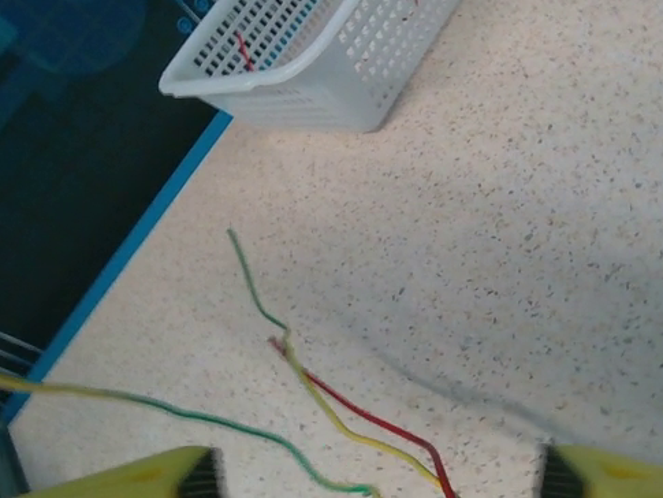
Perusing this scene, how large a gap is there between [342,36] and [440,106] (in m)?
0.096

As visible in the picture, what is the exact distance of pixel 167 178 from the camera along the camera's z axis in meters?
0.715

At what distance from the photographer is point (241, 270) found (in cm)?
47.0

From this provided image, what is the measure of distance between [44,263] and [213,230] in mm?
248

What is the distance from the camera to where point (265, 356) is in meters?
0.387

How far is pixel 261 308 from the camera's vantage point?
42.1 centimetres

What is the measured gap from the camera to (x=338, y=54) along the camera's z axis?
0.379 meters

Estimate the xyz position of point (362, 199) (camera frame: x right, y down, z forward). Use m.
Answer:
(0.025, -0.038, 0.417)

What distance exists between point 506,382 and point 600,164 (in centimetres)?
13.7

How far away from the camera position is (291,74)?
14.51 inches

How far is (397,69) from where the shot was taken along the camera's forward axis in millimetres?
439

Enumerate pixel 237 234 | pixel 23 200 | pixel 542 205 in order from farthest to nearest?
pixel 23 200 > pixel 237 234 > pixel 542 205

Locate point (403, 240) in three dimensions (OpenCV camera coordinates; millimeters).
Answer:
(50, -6, 364)

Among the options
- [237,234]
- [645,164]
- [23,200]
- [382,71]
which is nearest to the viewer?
[645,164]

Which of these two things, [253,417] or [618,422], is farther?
[253,417]

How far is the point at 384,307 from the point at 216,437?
0.494ft

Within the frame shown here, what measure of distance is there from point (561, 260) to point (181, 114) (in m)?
0.563

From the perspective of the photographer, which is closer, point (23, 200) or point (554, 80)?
point (554, 80)

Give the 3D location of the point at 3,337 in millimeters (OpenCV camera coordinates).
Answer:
(-378, 102, 638)

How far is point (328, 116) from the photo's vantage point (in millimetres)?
445

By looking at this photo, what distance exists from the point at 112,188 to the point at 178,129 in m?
0.111

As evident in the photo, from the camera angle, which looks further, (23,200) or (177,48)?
(177,48)

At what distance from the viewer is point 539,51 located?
0.383 meters
